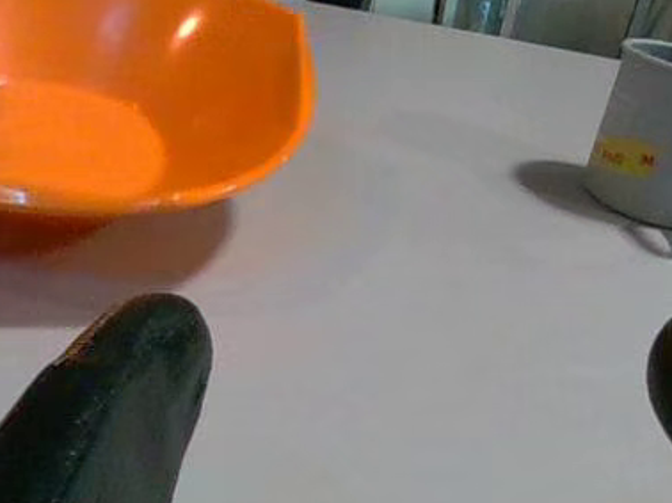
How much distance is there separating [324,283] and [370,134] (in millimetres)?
179

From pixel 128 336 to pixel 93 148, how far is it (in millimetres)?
241

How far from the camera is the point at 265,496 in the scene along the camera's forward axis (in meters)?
0.166

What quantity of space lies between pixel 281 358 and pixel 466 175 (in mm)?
199

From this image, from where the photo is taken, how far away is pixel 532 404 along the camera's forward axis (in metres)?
0.210

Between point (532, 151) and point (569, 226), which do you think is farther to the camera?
point (532, 151)

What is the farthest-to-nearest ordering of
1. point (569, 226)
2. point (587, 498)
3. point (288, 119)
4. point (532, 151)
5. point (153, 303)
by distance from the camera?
point (532, 151) → point (569, 226) → point (288, 119) → point (587, 498) → point (153, 303)

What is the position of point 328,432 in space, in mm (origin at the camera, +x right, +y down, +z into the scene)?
(-2, 48, 189)

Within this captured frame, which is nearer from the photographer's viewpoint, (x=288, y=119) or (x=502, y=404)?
(x=502, y=404)

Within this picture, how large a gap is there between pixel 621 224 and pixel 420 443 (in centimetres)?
20.7

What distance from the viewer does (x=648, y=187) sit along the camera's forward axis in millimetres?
348

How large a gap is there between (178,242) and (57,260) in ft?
0.139

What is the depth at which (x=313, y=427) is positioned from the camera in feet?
0.624

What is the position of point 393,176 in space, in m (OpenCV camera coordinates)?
(0.029, -0.037, 0.363)

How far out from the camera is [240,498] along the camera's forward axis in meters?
0.165

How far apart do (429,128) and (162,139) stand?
0.179 metres

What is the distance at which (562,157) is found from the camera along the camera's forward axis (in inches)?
17.02

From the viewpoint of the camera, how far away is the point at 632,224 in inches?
13.76

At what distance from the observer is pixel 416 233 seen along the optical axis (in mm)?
307

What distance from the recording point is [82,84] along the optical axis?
0.335 metres

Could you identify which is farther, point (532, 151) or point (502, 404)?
point (532, 151)

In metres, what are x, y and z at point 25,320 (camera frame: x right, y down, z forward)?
(-0.091, 0.021, 0.216)

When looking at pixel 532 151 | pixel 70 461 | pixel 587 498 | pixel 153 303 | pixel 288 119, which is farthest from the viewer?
pixel 532 151
